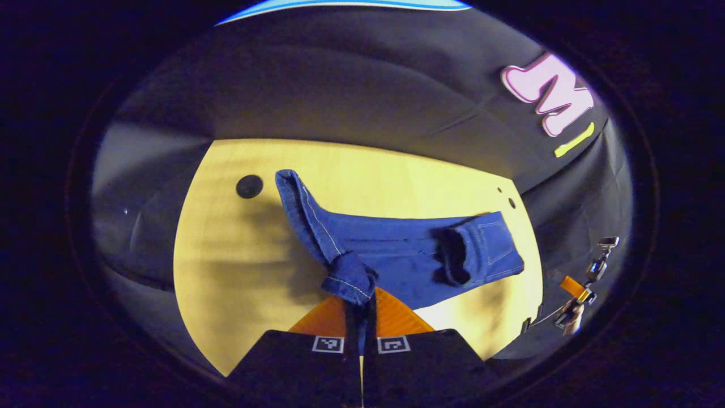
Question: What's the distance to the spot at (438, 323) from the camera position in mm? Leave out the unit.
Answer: 253

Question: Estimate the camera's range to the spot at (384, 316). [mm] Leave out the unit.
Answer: 93

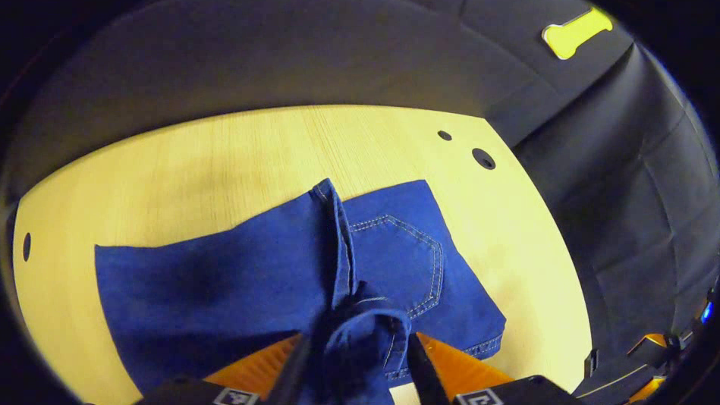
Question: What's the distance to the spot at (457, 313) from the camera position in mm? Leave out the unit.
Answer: 195

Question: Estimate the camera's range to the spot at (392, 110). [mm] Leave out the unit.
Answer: 356

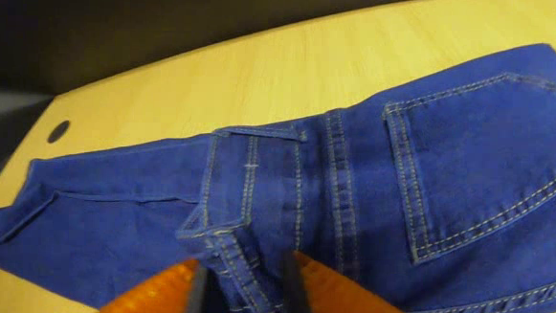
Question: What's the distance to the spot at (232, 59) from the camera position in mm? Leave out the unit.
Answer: 382

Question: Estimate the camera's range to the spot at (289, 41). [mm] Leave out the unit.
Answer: 370

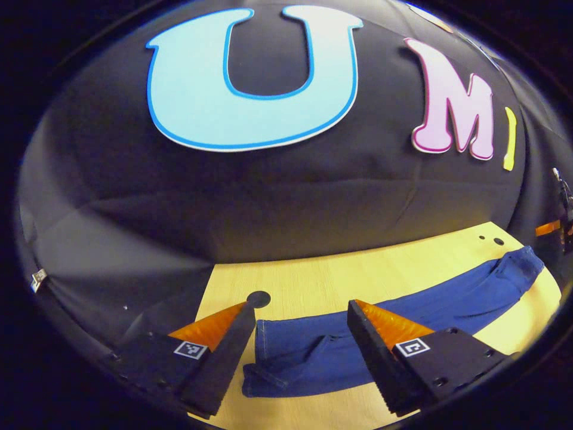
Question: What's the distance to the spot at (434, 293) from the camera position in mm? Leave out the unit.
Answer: 290

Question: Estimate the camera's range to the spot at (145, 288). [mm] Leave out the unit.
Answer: 351

